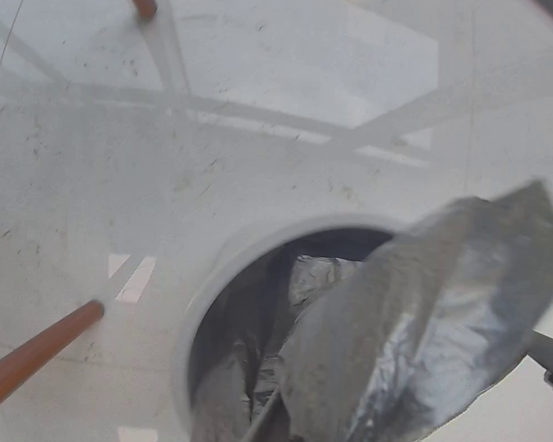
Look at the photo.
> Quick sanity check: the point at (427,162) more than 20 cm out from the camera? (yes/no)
yes
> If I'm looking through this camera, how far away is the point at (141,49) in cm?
Looks like 36.3 cm.
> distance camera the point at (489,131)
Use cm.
51.2 cm from the camera.
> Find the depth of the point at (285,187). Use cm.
About 42.6 cm.
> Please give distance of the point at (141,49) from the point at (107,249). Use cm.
Roughly 28.3 cm in a straight line.
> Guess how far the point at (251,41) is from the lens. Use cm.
Estimated at 39.7 cm.
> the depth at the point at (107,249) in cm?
37.3 cm or so.
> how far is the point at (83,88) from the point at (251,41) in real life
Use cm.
I get 25.0 cm.
